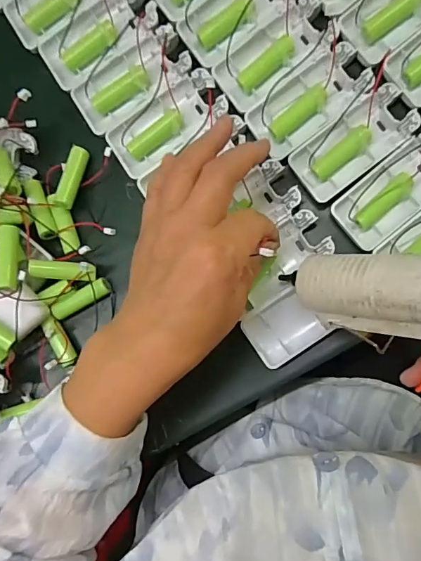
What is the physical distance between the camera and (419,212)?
12.20 inches

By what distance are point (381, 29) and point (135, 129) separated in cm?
19.9

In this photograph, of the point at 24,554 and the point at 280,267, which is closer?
the point at 24,554

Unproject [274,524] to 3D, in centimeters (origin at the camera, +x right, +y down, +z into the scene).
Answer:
(3.5, 13.3, 22.0)

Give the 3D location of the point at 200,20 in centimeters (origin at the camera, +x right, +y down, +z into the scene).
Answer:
(-0.6, -19.8, 35.6)

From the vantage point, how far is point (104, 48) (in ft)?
1.208

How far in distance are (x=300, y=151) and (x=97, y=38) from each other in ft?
0.607

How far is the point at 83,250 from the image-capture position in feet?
1.146

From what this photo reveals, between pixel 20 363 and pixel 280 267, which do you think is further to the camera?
pixel 20 363

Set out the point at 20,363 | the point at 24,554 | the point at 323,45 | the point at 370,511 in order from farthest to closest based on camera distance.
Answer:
the point at 20,363 → the point at 323,45 → the point at 24,554 → the point at 370,511

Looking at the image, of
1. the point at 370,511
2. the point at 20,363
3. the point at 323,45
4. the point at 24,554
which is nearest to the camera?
the point at 370,511

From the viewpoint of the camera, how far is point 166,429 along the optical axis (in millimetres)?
349

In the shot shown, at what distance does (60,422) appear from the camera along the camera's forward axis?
0.871 feet

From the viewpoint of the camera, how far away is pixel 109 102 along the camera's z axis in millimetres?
368

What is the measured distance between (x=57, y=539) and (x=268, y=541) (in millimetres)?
141

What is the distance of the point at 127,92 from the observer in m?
0.365

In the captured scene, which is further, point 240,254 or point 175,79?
point 175,79

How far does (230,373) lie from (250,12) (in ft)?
0.921

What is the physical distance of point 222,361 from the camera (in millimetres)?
351

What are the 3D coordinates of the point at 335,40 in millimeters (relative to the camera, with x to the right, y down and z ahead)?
(94, -176, 331)

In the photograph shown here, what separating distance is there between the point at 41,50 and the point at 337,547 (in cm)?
41.4

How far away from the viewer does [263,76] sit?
0.345 metres

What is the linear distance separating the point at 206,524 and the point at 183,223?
0.174 m
